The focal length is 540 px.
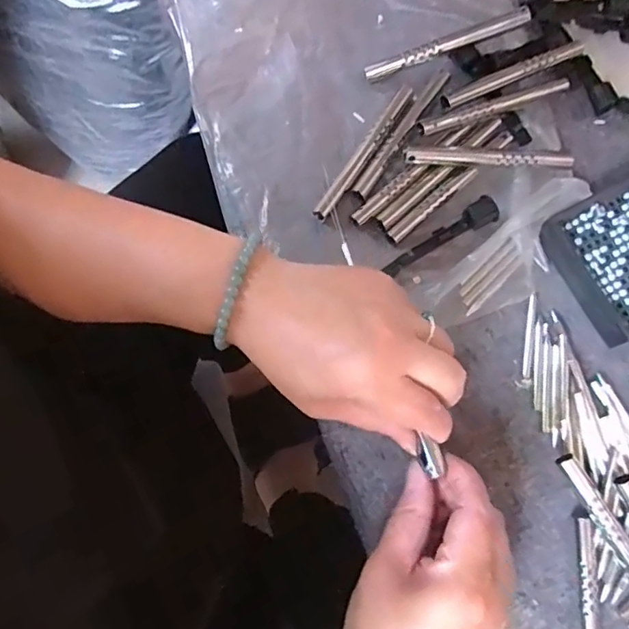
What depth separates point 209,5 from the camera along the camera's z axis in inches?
14.22

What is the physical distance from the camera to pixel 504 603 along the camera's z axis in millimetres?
243

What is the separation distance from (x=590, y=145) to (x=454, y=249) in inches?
5.17

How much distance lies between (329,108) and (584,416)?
0.256m

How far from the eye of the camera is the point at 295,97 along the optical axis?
1.199 feet

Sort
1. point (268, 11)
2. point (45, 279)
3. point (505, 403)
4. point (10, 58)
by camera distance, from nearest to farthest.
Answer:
point (45, 279), point (505, 403), point (268, 11), point (10, 58)

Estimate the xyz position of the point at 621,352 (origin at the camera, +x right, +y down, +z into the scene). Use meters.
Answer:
(0.193, 0.024, 0.338)

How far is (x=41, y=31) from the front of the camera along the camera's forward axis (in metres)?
0.659

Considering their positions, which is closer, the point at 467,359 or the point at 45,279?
the point at 45,279

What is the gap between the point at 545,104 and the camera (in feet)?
1.220

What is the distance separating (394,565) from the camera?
0.255 meters

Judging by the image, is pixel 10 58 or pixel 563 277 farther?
pixel 10 58

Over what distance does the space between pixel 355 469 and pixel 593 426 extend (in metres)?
0.145

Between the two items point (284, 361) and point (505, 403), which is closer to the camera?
point (284, 361)

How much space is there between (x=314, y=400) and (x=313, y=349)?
0.093ft

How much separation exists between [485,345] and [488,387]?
0.026 meters

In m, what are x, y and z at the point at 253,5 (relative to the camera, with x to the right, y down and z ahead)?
(-0.040, -0.207, 0.360)

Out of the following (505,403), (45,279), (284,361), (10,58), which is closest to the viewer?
(284,361)

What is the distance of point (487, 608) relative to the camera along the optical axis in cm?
23.3

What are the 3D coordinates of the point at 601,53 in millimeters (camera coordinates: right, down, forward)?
(205, -186, 383)

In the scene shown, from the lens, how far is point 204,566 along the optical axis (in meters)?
0.525

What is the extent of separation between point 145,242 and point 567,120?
29.6 cm

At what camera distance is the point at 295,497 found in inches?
28.11
